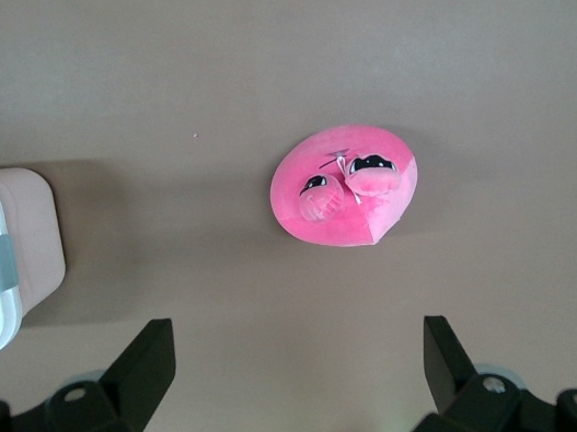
### If the right side of the image is trimmed away right up to the gripper, is the black-and-white eye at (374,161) removed?
Yes.

### Which gripper side, left or right, should face away from the black-and-white eye for a sideways push, as the camera sees it?
Left.

